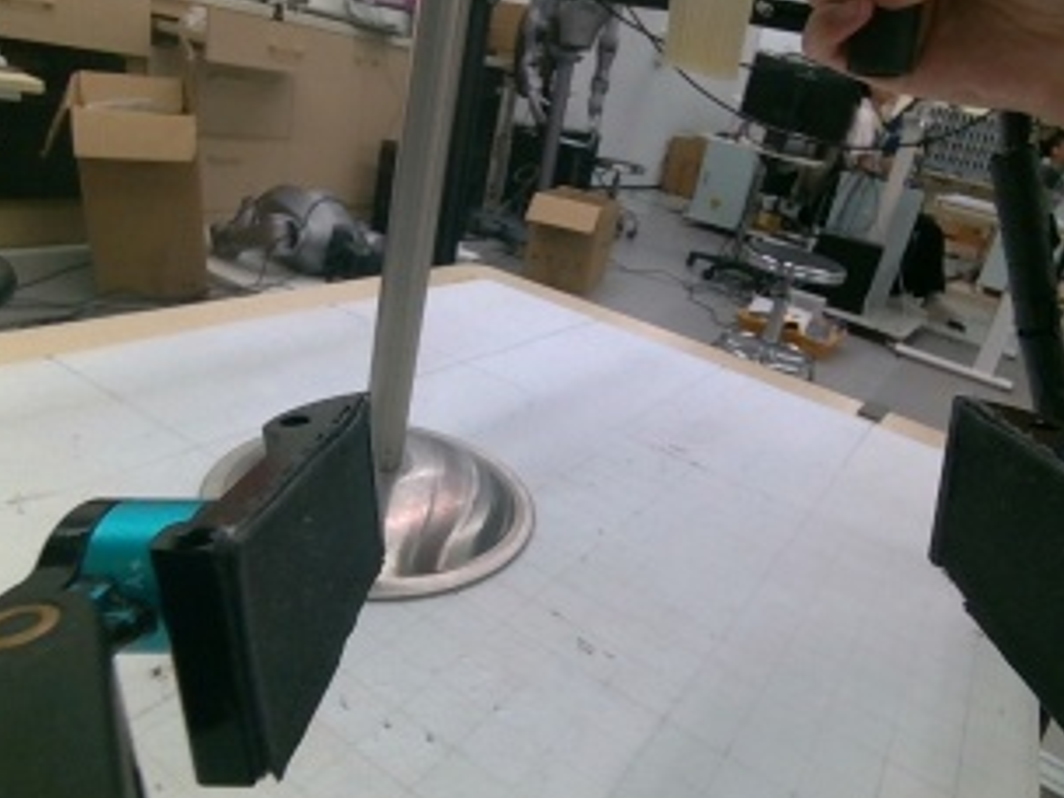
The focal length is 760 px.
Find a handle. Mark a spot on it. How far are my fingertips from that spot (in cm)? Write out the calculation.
Where the fingertips would meet: at (649, 452), depth ~ 11.4 cm
Handle: at (887, 43), depth ~ 26.3 cm
Forward = object depth - fingertip depth = 26.3 - 11.4 = 14.9 cm
Right of the fingertips ~ 9.6 cm
Down from the fingertips ~ -13.2 cm
Total distance = sqrt(forward**2 + right**2 + down**2) = sqrt(14.9**2 + 9.6**2 + (-13.2)**2) = 22.1 cm
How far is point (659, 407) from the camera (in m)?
0.526
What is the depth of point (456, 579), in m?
0.309
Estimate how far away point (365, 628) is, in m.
0.277
